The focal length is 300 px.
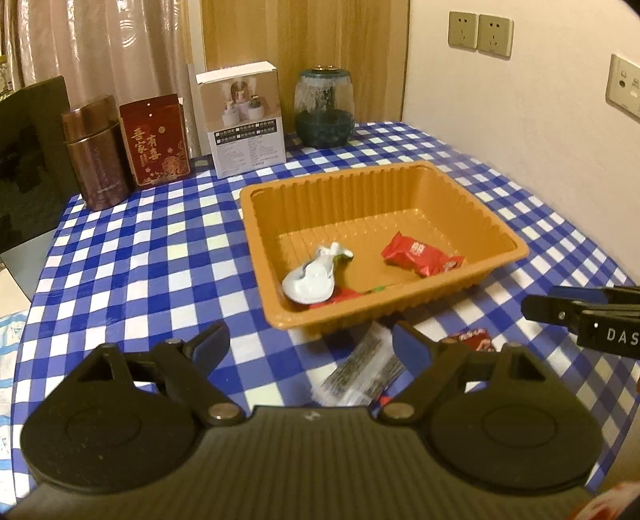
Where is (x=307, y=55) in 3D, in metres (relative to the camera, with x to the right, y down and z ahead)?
(-0.010, -0.432, 0.550)

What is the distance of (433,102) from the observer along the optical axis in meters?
0.630

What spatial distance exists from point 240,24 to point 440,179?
0.480 m

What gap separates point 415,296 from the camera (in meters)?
0.264

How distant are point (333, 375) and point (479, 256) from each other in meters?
0.226

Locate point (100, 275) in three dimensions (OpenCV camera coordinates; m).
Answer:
(-0.280, 0.029, 0.322)

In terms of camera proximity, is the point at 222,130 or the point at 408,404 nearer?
the point at 408,404

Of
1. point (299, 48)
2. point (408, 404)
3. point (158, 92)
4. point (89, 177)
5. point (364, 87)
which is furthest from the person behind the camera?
point (158, 92)

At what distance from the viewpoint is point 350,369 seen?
0.225 m

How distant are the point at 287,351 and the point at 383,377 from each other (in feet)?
0.295

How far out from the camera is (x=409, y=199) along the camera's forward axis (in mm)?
413

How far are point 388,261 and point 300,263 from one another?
0.103m

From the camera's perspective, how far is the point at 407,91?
2.279 ft

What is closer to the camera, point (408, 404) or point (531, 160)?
point (408, 404)

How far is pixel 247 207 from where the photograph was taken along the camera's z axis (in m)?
0.320

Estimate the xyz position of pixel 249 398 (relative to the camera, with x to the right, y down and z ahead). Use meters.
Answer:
(-0.051, 0.120, 0.221)

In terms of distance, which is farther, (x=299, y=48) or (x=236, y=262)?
(x=299, y=48)

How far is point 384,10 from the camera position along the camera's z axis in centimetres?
53.1

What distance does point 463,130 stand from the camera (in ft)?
1.915

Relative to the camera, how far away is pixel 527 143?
0.439 metres

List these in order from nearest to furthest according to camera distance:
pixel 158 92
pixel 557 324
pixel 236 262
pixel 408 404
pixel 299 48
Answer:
pixel 408 404 < pixel 557 324 < pixel 236 262 < pixel 299 48 < pixel 158 92

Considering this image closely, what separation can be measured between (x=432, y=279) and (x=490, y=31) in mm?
559

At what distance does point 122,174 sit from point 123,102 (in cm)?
100.5
